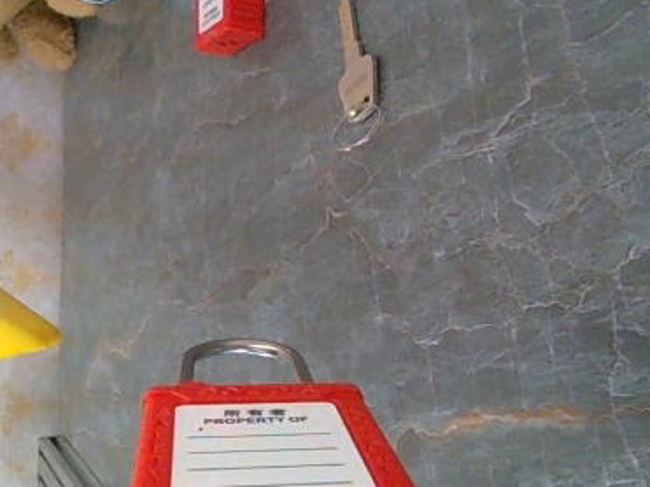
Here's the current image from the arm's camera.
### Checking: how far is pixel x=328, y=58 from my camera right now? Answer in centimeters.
29.4 centimeters

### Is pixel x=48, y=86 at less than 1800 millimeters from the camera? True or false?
True

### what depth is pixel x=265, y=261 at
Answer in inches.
13.1 inches

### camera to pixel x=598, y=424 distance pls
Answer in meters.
0.186 meters

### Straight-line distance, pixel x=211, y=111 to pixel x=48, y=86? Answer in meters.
0.401 meters

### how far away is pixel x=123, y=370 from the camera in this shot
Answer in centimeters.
50.3 centimeters

